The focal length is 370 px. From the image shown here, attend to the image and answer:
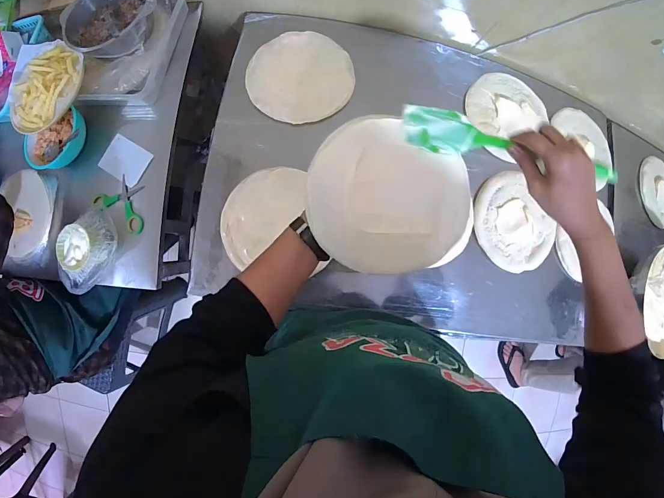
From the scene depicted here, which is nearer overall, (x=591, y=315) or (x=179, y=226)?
(x=591, y=315)

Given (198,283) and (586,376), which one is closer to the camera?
(586,376)

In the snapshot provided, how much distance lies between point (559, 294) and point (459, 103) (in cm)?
47.1

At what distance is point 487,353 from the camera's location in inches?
52.42

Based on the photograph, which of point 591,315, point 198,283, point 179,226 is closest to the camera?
point 591,315

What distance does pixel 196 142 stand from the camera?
0.836 meters

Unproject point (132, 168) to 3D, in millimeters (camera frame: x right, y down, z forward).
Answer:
(-356, -153, 585)

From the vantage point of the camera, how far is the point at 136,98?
579 millimetres

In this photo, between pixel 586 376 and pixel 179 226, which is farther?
pixel 179 226

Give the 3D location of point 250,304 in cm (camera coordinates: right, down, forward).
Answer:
(-9.4, 6.3, 41.5)

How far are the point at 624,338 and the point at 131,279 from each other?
0.719 meters

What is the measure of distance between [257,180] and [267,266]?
9.90 inches

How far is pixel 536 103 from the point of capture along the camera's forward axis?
679 mm

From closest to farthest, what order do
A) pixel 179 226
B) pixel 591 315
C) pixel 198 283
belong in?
1. pixel 591 315
2. pixel 198 283
3. pixel 179 226

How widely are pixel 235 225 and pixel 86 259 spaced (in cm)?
26.8

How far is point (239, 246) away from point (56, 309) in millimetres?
453

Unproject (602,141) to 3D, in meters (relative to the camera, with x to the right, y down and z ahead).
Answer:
(0.639, -0.278, 0.680)

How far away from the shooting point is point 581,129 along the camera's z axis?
67.3 cm

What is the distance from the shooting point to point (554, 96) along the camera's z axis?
0.706m

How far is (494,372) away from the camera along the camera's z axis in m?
1.367

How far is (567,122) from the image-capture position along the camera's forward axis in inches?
26.67

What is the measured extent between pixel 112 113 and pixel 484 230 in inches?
29.37

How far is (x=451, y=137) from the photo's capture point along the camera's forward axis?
1.285 feet
